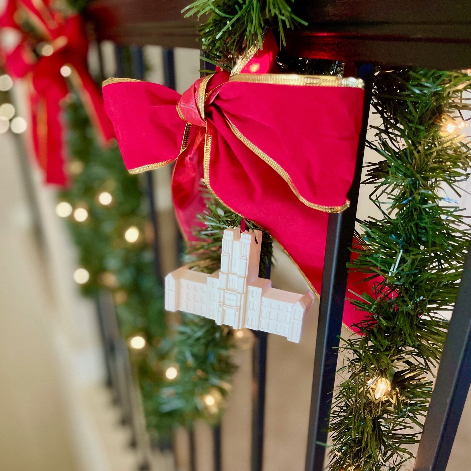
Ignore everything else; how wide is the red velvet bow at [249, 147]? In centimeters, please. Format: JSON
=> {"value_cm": 17.1}
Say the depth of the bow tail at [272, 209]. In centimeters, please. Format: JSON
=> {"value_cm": 38.6}
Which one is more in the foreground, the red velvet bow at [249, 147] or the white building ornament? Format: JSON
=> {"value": "red velvet bow"}
